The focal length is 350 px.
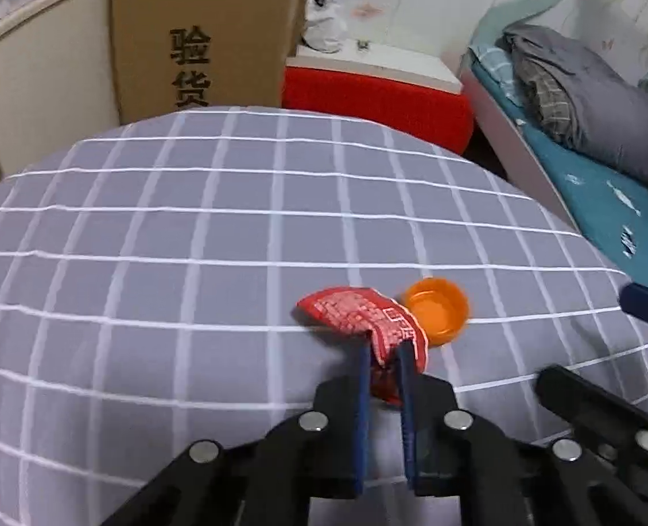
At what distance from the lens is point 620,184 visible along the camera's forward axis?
0.93 meters

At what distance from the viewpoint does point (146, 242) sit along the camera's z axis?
16.3 cm

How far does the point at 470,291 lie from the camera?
172mm

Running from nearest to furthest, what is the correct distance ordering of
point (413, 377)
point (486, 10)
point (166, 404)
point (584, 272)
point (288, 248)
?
1. point (413, 377)
2. point (166, 404)
3. point (288, 248)
4. point (584, 272)
5. point (486, 10)

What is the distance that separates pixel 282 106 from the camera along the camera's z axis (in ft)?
3.89

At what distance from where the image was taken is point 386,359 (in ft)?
0.40

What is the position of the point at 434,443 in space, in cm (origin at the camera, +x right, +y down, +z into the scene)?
(2.5, 4.3, 7.2)

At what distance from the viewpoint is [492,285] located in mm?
177

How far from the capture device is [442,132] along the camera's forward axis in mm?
1295

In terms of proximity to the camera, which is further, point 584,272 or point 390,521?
point 584,272

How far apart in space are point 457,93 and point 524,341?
130.9cm

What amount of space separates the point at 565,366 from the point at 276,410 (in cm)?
14.8

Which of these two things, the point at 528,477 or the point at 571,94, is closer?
the point at 528,477

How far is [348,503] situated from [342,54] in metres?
1.35

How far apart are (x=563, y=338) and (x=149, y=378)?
8.14 inches

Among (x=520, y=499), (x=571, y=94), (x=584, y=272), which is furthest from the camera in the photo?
(x=571, y=94)

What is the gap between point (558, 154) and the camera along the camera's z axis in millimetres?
905

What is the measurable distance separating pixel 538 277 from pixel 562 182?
87.2 centimetres

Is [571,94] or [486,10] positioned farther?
[486,10]

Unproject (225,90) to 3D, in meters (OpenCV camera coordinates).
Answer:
(-0.262, -0.427, 0.791)

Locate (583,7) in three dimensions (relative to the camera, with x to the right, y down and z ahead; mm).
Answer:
(1157, -1238, 987)

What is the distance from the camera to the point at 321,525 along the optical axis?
0.332 ft

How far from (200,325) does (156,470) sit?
0.210ft
